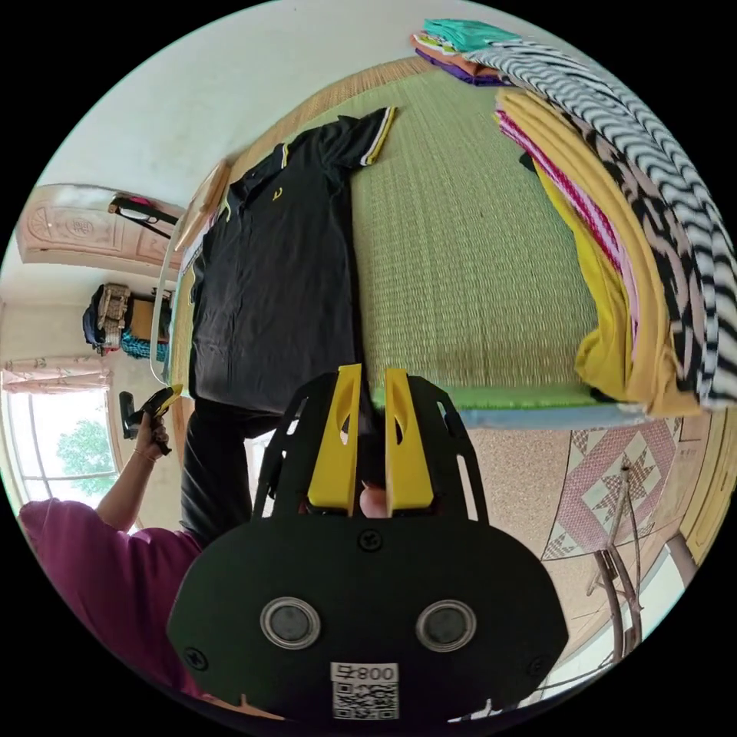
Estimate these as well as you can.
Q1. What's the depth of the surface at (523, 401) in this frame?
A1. 14.5 cm

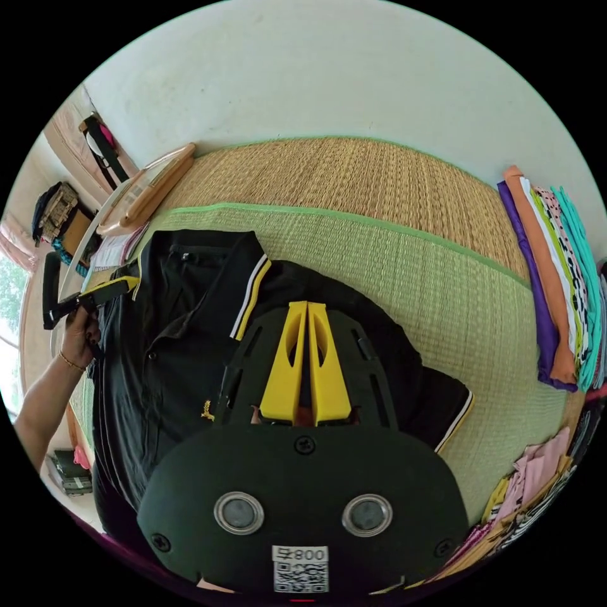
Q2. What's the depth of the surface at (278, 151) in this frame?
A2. 28.2 cm

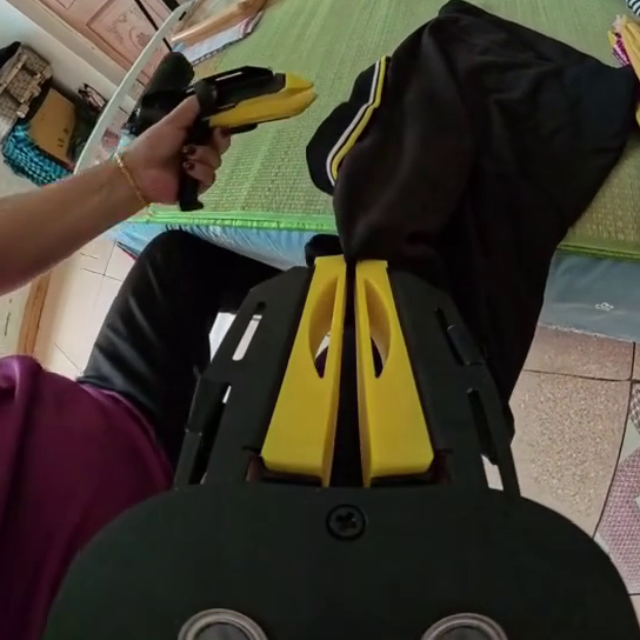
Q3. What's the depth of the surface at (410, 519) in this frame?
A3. 5.0 cm

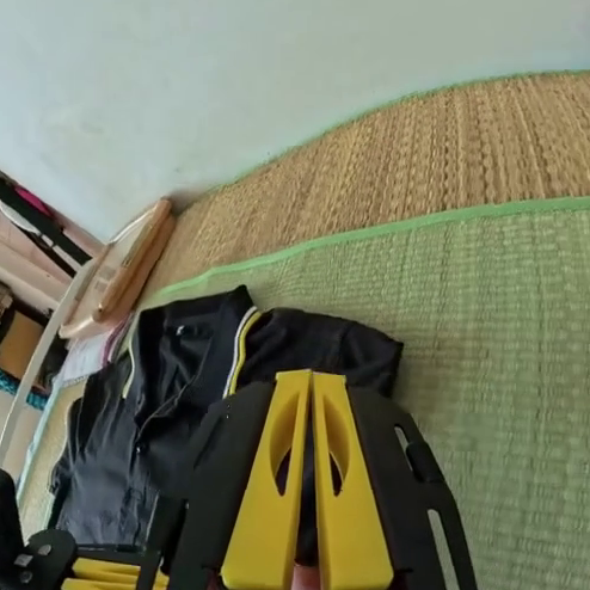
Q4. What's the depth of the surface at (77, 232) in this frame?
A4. 94.3 cm

